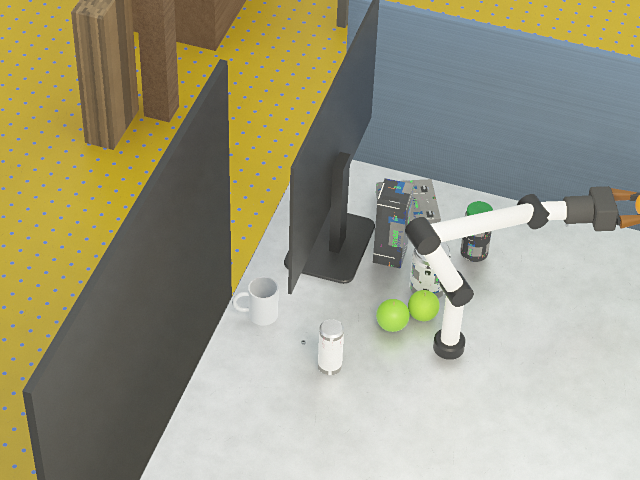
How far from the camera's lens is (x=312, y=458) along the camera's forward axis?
10.993ft

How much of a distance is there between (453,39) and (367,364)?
988 millimetres

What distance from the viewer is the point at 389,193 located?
11.827 feet

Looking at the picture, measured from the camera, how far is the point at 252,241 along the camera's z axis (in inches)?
191.89

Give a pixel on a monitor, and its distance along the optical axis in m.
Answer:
[331,171], 3.567 m

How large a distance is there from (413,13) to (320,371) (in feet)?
3.46

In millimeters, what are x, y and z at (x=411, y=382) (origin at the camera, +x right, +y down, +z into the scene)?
(200, 312, 3500)

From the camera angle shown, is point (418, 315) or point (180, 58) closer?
point (418, 315)

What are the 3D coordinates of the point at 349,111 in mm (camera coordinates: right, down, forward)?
(66, -289, 3599)

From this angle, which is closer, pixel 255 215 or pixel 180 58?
pixel 255 215

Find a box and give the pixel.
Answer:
(392, 222)

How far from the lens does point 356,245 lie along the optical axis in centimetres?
376.9

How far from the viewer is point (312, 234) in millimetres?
3533

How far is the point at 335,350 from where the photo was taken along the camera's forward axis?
3443 millimetres

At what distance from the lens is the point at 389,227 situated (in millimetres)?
3648

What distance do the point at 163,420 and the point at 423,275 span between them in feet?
3.07

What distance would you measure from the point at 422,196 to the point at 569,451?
30.66 inches

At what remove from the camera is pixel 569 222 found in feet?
11.47

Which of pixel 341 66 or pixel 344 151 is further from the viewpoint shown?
pixel 344 151
